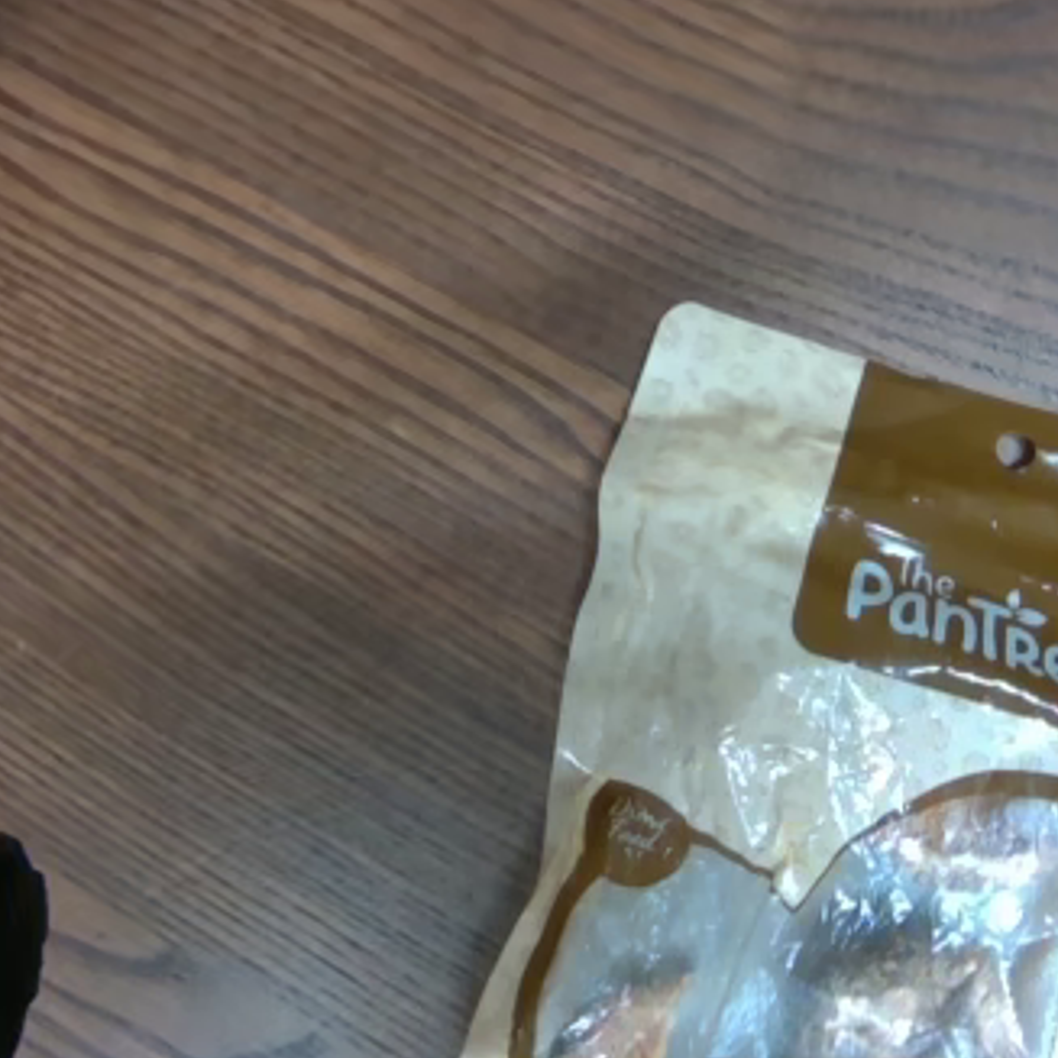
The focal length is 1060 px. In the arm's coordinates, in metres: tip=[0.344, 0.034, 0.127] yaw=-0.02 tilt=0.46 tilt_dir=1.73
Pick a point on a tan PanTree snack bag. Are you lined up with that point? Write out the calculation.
Tan PanTree snack bag: pixel (962, 749)
Spot straight below the gripper: (625, 691)
Gap right in the picture ≈ 0.064 m
Gap up in the picture ≈ -0.008 m
Picture right, in the arm's axes = (cos(yaw), sin(yaw)) = (cos(-0.02), sin(-0.02)) = (1.000, -0.020)
Picture up, in the arm's axes = (-sin(yaw), cos(yaw)) = (0.020, 1.000)
Move = gap right * picture right + gap up * picture up = 0.064 * (1.000, -0.020) + (-0.008) * (0.020, 1.000) = (0.064, -0.009) m
Target = tip + move = (0.344, 0.034) + (0.064, -0.009) = (0.408, 0.025) m
Distance to move = sqrt(0.064^2 + (-0.009)^2) = 0.065 m
Lined up (within 0.02 m)? 0.065 >= 0.02, so no
